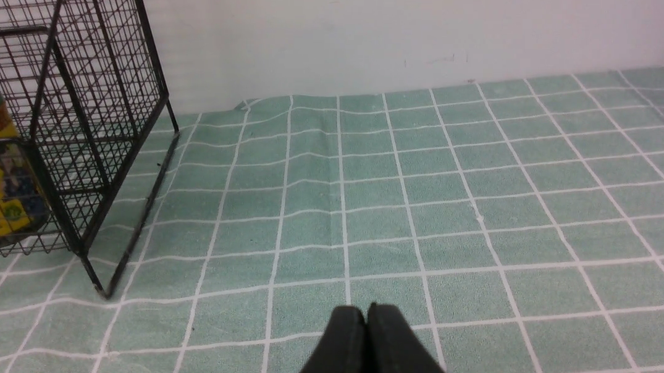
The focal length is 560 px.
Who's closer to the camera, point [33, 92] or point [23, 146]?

The nearer one is point [23, 146].

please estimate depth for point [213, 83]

Looks like 570 mm.

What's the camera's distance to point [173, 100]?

Point [173, 100] sits about 579 mm away.

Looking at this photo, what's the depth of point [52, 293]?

About 379 mm from the camera.

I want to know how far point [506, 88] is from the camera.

About 564 mm.

